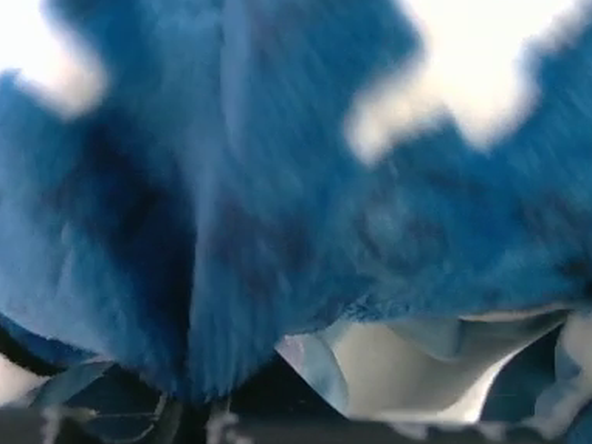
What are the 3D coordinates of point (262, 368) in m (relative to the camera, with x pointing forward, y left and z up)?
(0.089, 0.005, -0.022)

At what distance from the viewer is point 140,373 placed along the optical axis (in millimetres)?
78

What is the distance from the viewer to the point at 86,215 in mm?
72

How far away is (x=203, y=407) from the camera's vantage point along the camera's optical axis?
3.03 inches

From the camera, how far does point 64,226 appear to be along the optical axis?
72 mm

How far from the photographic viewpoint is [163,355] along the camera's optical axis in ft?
0.25

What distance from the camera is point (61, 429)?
0.110 feet

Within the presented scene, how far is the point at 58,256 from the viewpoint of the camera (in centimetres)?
7.3

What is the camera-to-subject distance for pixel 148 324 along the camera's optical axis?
0.07 metres

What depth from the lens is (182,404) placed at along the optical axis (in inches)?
3.03
